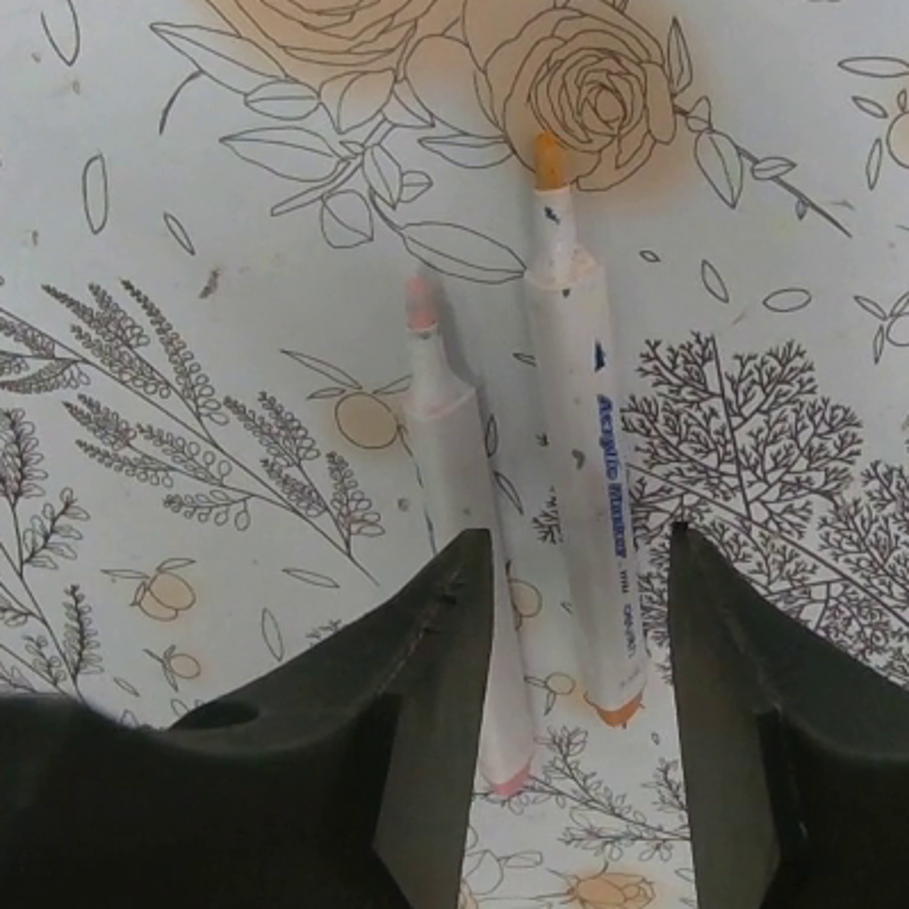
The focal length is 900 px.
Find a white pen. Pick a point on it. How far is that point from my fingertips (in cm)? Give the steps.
Where the fingertips would meet: at (580, 546), depth ≈ 14.9 cm
White pen: at (570, 313), depth ≈ 13.9 cm
Ahead = object depth − fingertip depth = 13.9 − 14.9 = -1.0 cm
Right of the fingertips ≈ -0.1 cm
Down from the fingertips ≈ -3.7 cm
Straight-line distance = √(ahead² + right² + down²) = √((-1.0)² + (-0.1)² + (-3.7)²) = 3.8 cm
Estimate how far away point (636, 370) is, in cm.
15.0
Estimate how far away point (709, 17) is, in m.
0.124
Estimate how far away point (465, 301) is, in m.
0.146
